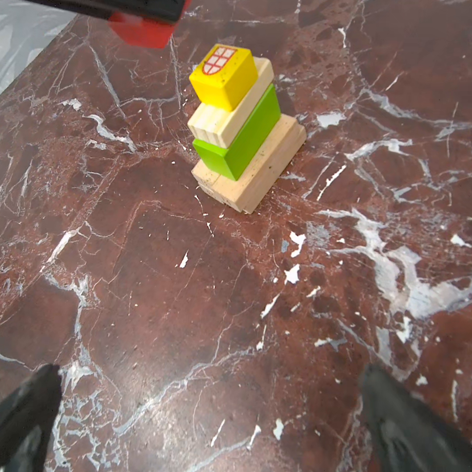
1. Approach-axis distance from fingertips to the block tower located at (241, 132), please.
About 0.135 m
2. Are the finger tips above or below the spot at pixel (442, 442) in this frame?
Above
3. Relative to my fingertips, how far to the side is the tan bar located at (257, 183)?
Right by 0.039 m
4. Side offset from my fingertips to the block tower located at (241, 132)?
Right by 0.025 m
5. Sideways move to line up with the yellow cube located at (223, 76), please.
Right by 0.012 m
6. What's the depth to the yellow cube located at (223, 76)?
About 0.173 m
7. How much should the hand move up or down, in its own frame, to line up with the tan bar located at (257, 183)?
Up by 0.002 m
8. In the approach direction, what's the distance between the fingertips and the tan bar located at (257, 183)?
About 0.142 m
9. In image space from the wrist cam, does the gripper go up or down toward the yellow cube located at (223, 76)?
Up
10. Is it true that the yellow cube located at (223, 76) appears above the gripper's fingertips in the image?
Yes
